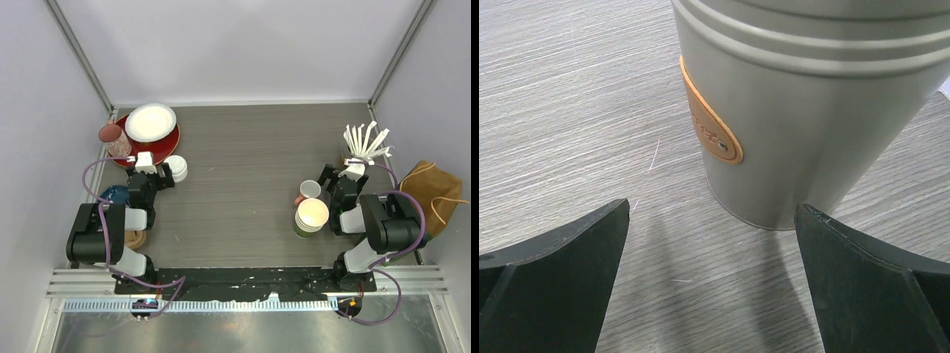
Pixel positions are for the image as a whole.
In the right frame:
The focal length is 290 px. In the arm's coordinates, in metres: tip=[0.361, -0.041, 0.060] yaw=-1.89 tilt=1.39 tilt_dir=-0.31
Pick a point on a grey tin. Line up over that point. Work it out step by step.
Grey tin: at (803, 111)
Going straight down, the gripper lands at: (716, 237)
Offset right in the picture ≈ 0.034 m
Offset up in the picture ≈ 0.001 m
Picture right, in the arm's axes = (cos(yaw), sin(yaw)) = (cos(-1.89), sin(-1.89)) = (-0.314, -0.949)
Picture up, in the arm's axes = (-sin(yaw), cos(yaw)) = (0.949, -0.314)
Move = offset right × picture right + offset up × picture up = 0.034 × (-0.314, -0.949) + 0.001 × (0.949, -0.314) = (-0.010, -0.033) m
Target = tip + move = (0.361, -0.041) + (-0.010, -0.033) = (0.351, -0.074) m
Length of the move = √((-0.010)² + (-0.033)²) = 0.034 m
Lined up to begin with (within 0.02 m)? 0.034 ≥ 0.02, so no
